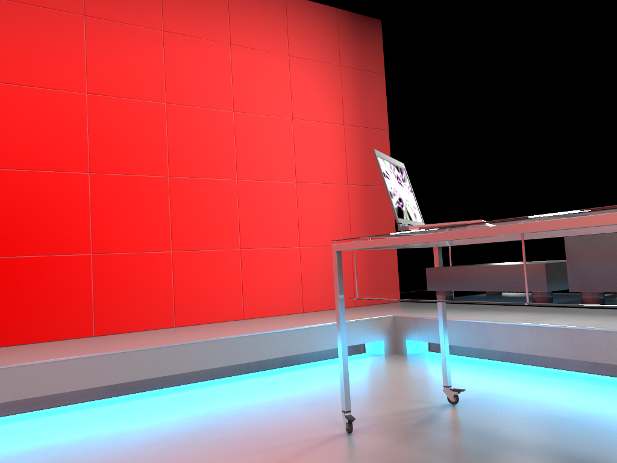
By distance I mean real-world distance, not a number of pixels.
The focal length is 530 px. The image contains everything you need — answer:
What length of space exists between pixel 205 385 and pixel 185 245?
1076 mm

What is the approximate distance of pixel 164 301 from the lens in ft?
11.4

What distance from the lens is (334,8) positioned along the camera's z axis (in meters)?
4.48

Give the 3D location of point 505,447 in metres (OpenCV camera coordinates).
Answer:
(0.62, 0.68, 1.68)

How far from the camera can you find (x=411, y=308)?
12.9ft

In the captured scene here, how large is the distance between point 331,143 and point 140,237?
5.68ft

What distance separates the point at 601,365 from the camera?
2.57 m

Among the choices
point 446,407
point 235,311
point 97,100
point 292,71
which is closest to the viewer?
point 446,407

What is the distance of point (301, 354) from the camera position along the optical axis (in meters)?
3.32

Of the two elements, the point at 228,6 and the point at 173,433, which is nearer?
the point at 173,433

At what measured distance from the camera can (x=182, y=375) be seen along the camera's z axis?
9.49ft

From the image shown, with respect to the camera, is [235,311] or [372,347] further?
[235,311]

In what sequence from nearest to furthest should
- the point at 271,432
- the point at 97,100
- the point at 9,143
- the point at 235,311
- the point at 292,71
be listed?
1. the point at 271,432
2. the point at 9,143
3. the point at 97,100
4. the point at 235,311
5. the point at 292,71

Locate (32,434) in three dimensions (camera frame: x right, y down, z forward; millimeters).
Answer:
(-1089, 802, 2107)

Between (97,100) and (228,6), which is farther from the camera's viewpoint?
(228,6)

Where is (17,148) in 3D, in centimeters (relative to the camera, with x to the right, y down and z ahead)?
(-168, -48, 309)

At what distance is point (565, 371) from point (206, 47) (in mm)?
3059

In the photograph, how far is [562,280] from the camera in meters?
1.46

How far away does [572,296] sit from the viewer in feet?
4.67

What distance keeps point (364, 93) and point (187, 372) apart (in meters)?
2.81

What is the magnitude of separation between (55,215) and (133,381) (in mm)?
1131

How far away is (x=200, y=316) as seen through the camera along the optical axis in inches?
142

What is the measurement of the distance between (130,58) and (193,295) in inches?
63.3
